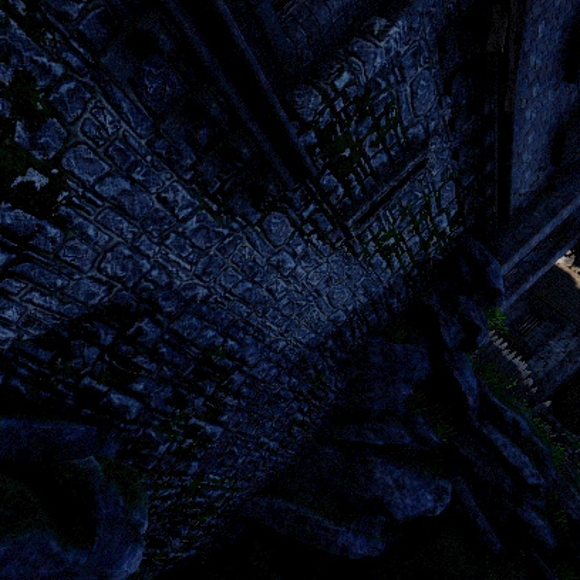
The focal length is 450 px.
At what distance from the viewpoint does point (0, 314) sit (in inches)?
233

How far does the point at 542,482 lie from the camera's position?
55.0 ft

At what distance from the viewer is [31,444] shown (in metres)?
6.85

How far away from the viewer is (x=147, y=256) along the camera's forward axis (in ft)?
22.2

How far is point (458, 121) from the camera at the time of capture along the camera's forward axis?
29.7 feet

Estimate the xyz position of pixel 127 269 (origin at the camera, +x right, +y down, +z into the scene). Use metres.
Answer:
(-2.45, -0.32, 6.70)

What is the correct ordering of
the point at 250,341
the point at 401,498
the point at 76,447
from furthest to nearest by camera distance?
the point at 401,498
the point at 250,341
the point at 76,447

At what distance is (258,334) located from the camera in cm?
1011

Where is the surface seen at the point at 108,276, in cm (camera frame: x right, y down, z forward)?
(-268, -21, 658)

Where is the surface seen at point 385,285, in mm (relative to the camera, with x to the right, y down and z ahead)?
(2538, -170, 12311)

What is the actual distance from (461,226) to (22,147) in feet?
36.3

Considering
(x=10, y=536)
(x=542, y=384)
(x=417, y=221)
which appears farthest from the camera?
(x=542, y=384)

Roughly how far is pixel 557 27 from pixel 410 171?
12.0ft

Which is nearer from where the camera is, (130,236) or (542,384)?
(130,236)

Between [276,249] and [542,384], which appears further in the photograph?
[542,384]

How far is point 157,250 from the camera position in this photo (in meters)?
6.80

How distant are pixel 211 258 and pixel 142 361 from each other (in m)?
2.15

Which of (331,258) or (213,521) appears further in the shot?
(213,521)

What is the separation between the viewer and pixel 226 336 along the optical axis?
9163mm

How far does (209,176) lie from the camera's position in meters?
6.15

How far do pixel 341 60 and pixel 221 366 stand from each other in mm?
6003

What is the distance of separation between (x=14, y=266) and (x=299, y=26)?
5.00 metres

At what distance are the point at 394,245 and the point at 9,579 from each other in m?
9.36
